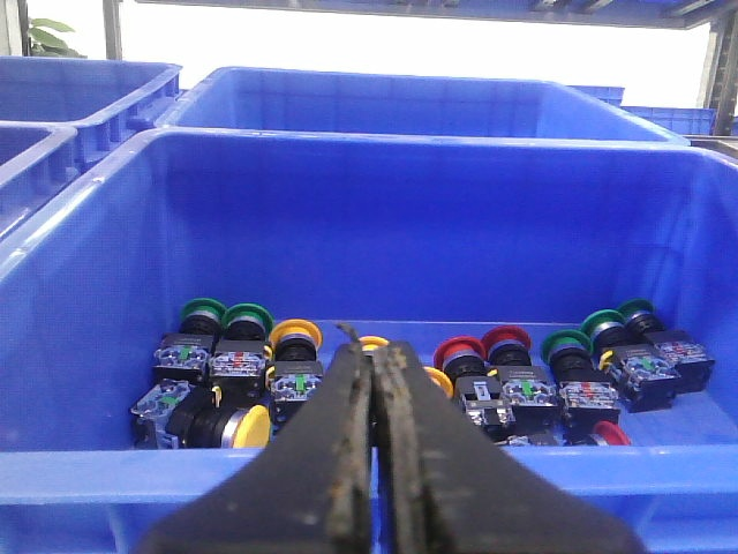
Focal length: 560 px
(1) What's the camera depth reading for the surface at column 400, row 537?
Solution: Roughly 7.7 cm.
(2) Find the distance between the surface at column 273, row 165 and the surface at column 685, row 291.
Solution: Roughly 33.2 cm.
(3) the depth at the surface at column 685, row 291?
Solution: Roughly 44.6 cm.
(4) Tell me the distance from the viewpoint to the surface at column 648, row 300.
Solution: Roughly 47.8 cm.
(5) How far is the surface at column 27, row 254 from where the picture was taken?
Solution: Roughly 23.1 cm.
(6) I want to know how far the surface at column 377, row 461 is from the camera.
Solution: Roughly 12.0 cm.
